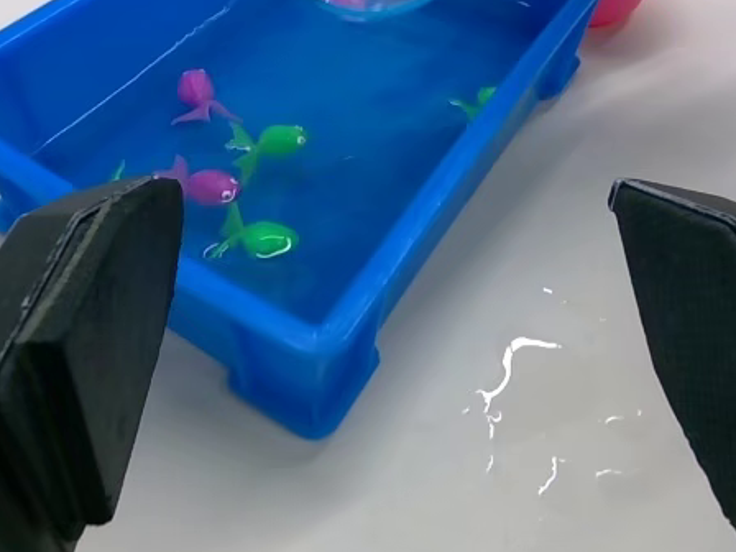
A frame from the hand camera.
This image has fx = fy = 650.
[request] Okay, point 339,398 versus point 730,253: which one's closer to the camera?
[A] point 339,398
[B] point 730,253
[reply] [B]
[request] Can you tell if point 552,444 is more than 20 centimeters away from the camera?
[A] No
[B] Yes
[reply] [B]
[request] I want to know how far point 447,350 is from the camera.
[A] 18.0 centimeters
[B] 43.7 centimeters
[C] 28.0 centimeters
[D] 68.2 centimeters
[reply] [C]
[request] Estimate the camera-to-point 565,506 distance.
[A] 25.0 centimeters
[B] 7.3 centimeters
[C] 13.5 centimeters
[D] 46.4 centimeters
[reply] [A]
